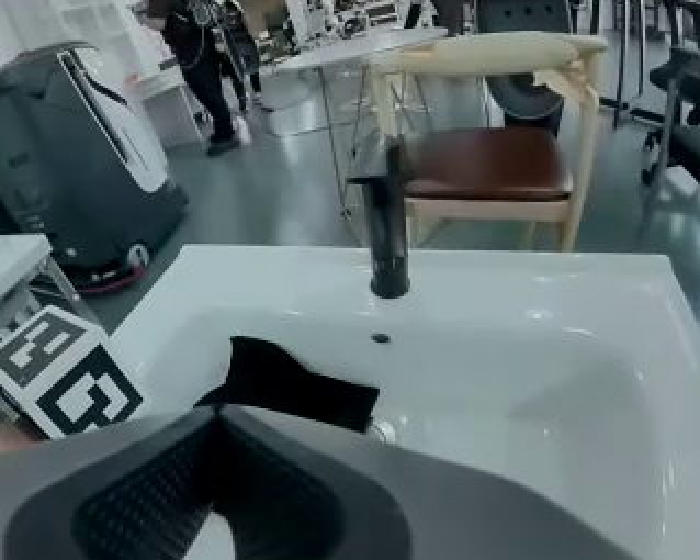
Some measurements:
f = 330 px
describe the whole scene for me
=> a gripper is over a white sink with a dark faucet and a piece of black cloth in it. behind the sink there's a pale wooden chair with a brown seat, and a big dark machine stands off to the left. people are standing further back in a busy room with a grey floor.
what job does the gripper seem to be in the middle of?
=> it looks like it's handling a black cloth in a white sink.
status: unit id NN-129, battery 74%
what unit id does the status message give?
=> the unit id is NN-129.
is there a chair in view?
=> yes, there's one
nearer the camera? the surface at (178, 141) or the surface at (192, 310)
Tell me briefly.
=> The closer one is the surface at (192, 310).
